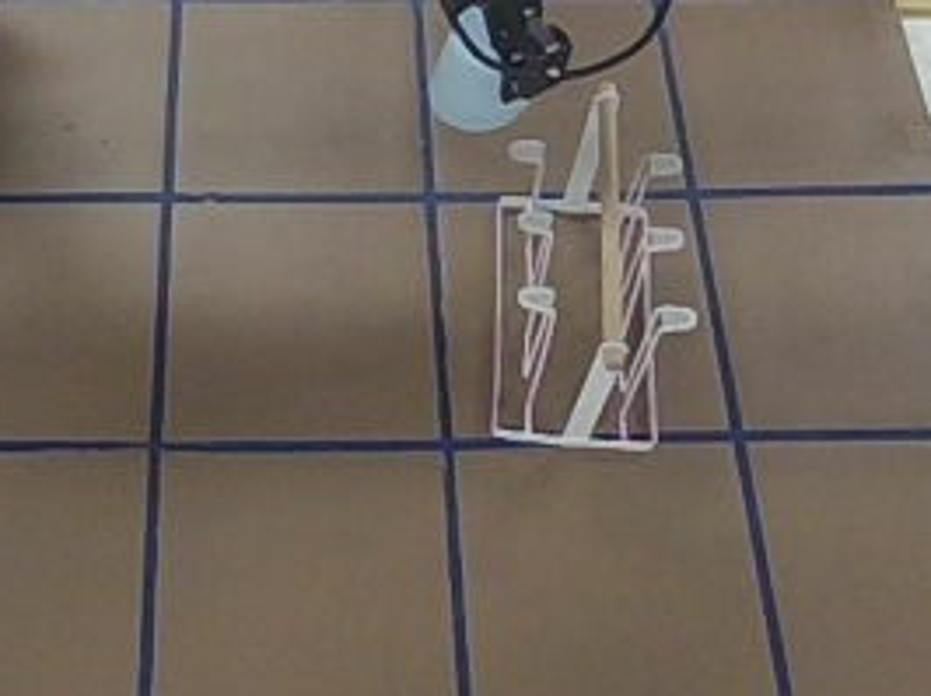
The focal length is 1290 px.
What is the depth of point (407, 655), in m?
0.980
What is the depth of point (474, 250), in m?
1.152
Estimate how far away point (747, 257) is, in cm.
114.8
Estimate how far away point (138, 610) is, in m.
0.996
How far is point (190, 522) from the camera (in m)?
1.032
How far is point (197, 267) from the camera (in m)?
1.148
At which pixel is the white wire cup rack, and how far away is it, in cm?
(575, 320), 111.6 cm
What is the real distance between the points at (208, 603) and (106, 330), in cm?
25.5
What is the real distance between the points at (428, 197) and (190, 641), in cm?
44.8
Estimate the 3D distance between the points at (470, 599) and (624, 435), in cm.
19.0
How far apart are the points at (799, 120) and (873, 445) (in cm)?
32.7
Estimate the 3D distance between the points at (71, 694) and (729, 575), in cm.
51.3
